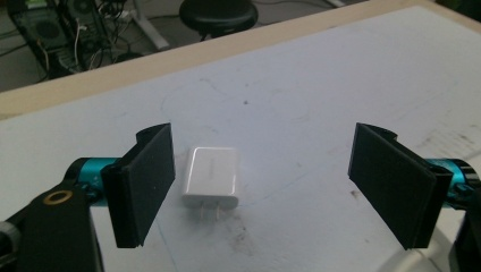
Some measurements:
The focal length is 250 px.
[request] how wide would u say the white UGREEN charger is
Use inches. Just the number.
[reply] 1.7
[request] Please tell me the depth of the white UGREEN charger as seen from the camera. Use inches. Just the number.
[reply] 7.8
